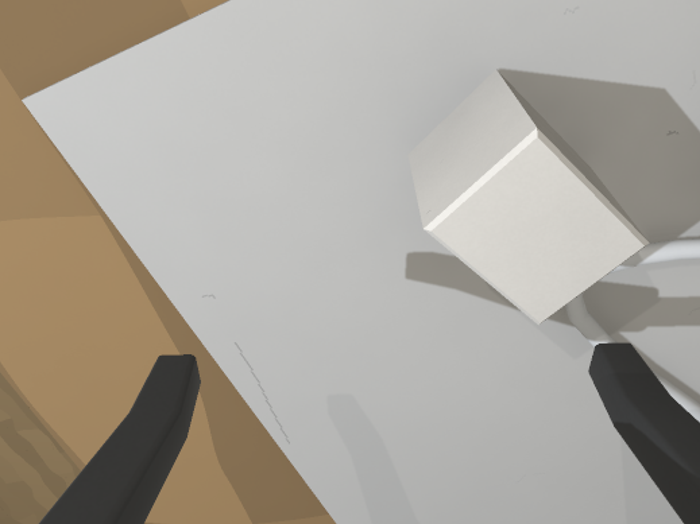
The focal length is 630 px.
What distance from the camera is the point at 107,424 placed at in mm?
229

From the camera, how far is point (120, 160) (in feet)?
0.562

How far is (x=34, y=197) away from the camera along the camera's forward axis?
7.05 inches

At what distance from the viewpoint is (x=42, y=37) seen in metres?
0.155

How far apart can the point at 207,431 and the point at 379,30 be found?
155 mm

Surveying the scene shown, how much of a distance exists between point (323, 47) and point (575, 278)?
0.082 m

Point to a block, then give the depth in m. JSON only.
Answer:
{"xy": [518, 202], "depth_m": 0.131}

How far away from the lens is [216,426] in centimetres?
23.0

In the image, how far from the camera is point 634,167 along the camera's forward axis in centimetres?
17.3

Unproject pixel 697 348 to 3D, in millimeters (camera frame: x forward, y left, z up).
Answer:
(210, -117, -29)

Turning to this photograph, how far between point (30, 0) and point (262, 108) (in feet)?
0.193

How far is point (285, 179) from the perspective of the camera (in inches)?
6.87

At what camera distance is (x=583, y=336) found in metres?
0.206

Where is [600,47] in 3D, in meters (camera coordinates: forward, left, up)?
(0.155, -0.062, 0.053)
